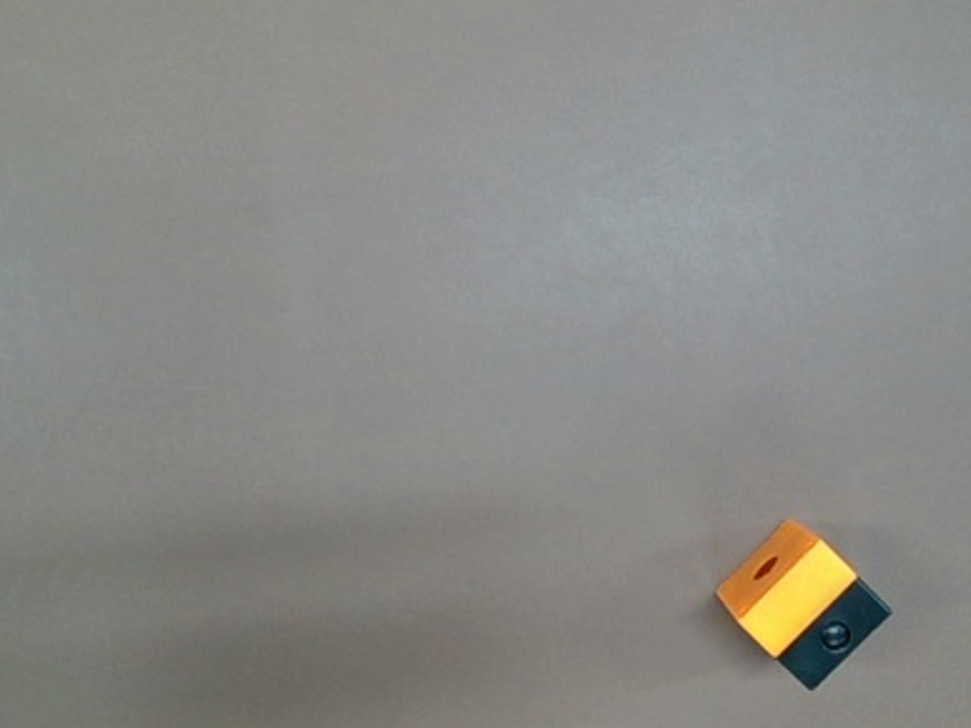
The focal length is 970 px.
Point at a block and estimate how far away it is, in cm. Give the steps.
Position in the image: (794, 596)
Opposite edges: (753, 554), (851, 652)
Size in pixels = √((851 - 753)² + (652 - 554)²) = 139 px
Physical size ≈ 8.6 cm
Distance = focal length · physical size / size in pixels = 970 · 8.6 / 139 = 60.0 cm
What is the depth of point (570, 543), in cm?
66.0
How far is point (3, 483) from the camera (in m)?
0.65
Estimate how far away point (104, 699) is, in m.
0.67
